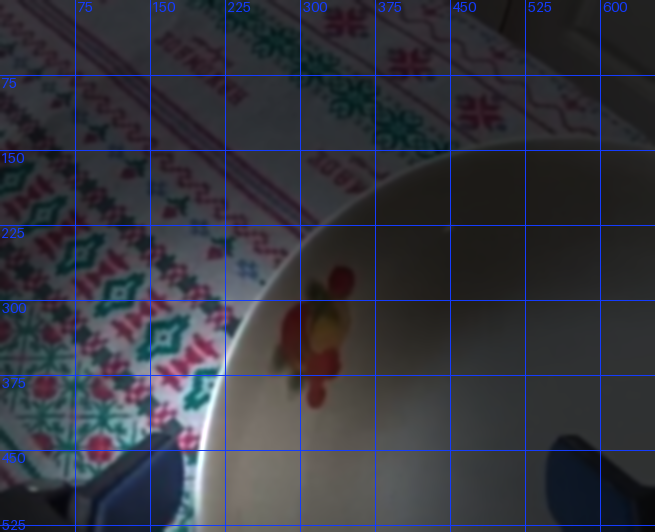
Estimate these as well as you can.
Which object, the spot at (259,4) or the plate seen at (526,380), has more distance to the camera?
the spot at (259,4)
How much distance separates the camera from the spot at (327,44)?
9.3 in
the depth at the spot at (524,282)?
7.0 in
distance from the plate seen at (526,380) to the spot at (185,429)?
3.3 in
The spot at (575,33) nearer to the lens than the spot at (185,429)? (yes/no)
no
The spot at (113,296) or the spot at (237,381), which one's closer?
the spot at (237,381)
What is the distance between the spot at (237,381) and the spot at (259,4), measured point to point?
5.9 in
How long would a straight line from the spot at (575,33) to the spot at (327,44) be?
25.3 in
